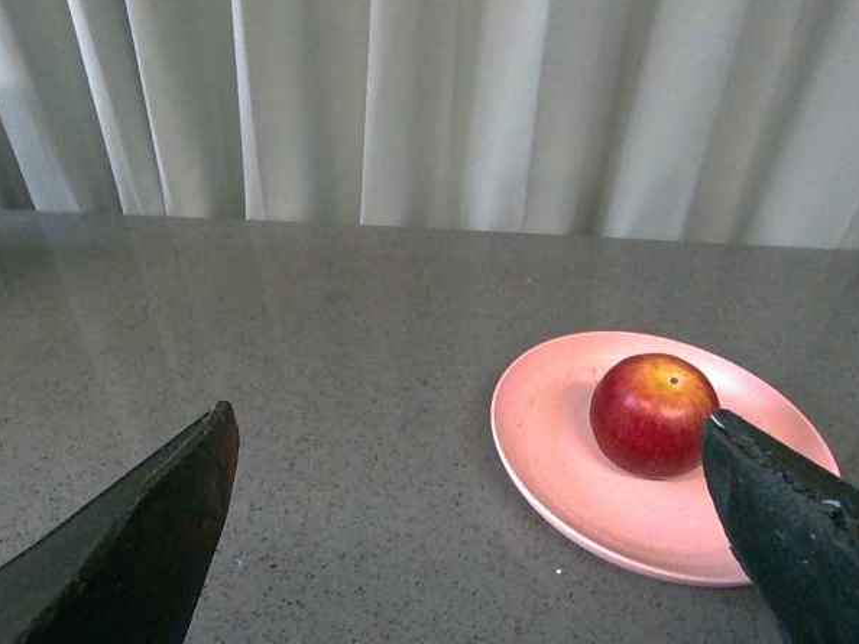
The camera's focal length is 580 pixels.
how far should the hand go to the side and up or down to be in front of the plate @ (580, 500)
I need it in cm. 10 cm right and 22 cm down
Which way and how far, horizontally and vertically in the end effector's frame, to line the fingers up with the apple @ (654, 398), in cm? 14 cm right and 16 cm down
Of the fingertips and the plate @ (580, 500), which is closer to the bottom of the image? the plate @ (580, 500)
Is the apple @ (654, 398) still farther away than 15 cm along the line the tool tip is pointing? yep
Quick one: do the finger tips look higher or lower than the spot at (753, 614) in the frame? higher
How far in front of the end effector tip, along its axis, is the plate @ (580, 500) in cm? 18 cm
